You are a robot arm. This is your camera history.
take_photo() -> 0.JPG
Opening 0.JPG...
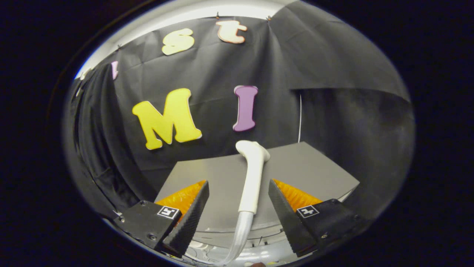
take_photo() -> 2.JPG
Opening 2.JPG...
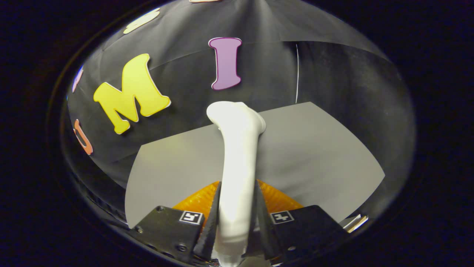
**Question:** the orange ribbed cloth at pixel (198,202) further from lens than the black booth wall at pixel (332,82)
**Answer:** nope

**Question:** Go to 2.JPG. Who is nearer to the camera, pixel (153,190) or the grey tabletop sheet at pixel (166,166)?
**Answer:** The closer one is pixel (153,190).

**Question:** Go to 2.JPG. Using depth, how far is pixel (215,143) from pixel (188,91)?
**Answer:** My estimate is 353 mm.

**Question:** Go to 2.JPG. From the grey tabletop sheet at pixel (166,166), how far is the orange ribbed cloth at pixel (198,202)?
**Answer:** About 139 mm, straight-line.

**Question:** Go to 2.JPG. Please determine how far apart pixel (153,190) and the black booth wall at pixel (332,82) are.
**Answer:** Around 629 mm.

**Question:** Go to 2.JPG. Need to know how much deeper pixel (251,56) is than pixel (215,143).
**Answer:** 183 mm more distance.

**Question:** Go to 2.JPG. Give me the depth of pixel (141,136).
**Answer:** It's about 430 mm away.

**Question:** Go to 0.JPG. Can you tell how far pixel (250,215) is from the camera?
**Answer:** The camera is 146 mm from pixel (250,215).

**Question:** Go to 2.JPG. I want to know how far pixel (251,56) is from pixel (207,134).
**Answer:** Around 431 mm.

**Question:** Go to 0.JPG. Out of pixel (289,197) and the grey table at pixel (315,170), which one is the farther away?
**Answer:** My answer is the grey table at pixel (315,170).

